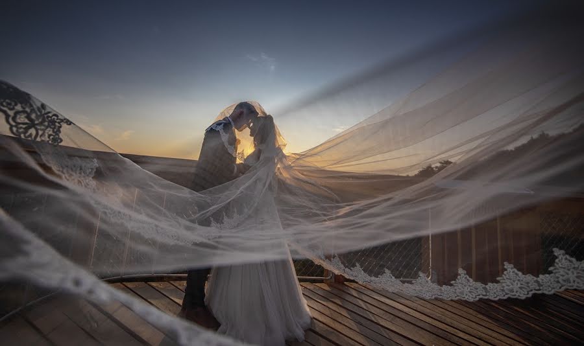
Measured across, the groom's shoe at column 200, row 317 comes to 0.11 meters.
